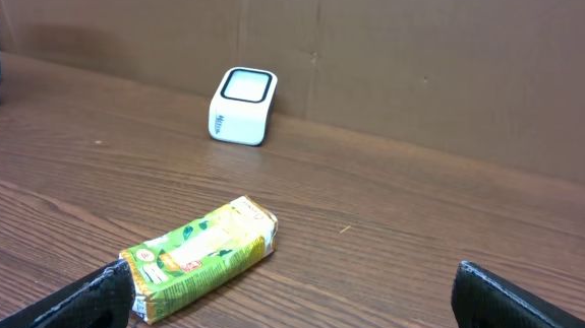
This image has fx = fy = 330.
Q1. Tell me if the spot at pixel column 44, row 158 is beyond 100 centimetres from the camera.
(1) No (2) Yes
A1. 1

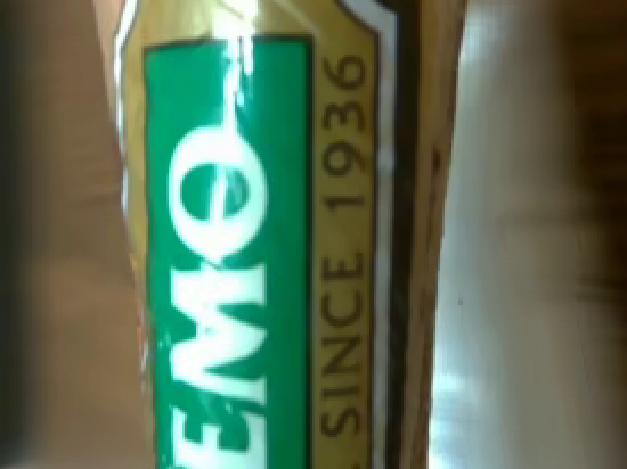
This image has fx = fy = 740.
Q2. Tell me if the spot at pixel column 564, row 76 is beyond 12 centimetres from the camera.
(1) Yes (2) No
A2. 1

